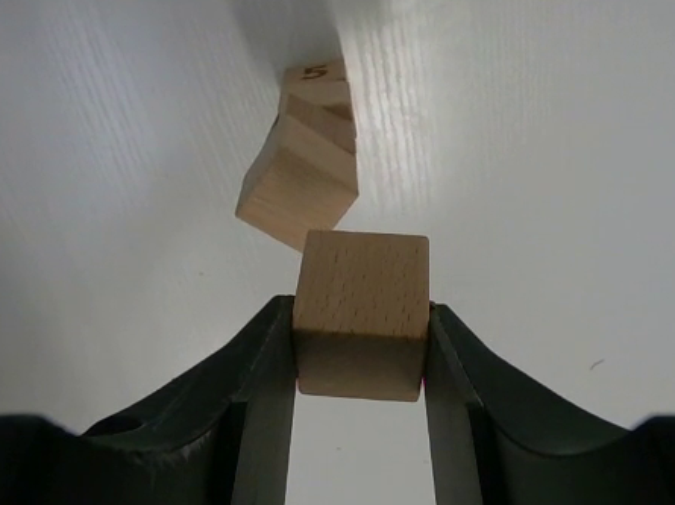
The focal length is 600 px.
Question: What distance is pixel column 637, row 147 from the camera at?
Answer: Around 12.3 in

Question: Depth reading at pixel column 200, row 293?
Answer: Around 14.2 in

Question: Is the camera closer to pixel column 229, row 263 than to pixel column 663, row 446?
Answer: No

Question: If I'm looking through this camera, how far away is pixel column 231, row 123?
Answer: Around 11.9 in

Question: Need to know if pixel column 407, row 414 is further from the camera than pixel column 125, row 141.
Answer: Yes

